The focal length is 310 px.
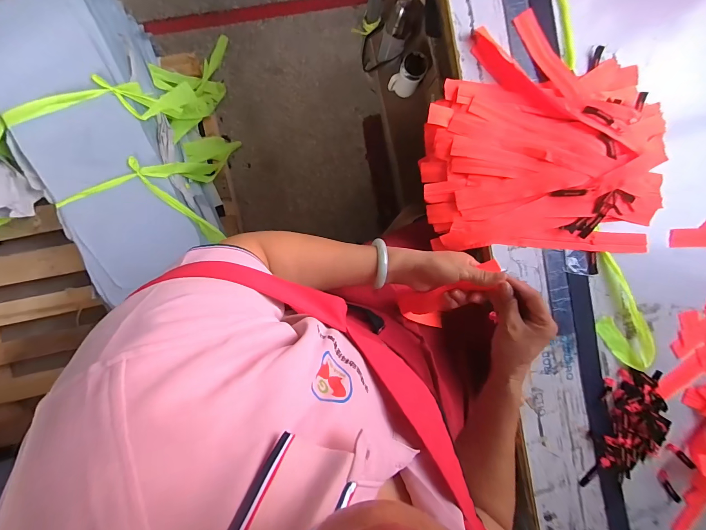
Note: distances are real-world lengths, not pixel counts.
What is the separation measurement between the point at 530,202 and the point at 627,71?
0.281 m

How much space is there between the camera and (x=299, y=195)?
122.2cm

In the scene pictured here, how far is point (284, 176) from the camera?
1209 millimetres

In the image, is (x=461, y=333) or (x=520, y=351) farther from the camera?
(x=461, y=333)

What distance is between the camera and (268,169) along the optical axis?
3.935 ft

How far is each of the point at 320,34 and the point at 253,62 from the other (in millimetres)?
272

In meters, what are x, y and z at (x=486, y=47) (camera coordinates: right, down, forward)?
(0.215, -0.352, 0.502)

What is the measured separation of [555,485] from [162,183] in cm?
117.3

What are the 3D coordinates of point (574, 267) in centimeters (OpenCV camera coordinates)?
(38.5, 0.4, 53.8)

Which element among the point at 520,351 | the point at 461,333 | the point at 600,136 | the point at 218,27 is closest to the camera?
the point at 520,351

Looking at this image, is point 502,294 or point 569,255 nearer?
point 502,294

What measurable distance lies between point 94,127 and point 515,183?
3.579 ft

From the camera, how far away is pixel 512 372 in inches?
15.70

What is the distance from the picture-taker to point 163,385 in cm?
15.9

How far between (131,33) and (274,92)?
0.442m

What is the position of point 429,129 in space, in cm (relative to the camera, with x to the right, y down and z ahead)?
(12.5, -22.0, 50.5)

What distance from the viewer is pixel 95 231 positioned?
0.920 meters

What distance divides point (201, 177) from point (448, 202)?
860 millimetres

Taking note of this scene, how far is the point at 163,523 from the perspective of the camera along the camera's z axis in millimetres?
133

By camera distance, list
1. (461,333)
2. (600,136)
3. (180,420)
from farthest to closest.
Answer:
1. (461,333)
2. (600,136)
3. (180,420)

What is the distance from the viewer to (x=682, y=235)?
0.642 meters

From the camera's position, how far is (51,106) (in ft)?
2.787

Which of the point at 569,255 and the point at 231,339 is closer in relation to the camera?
the point at 231,339
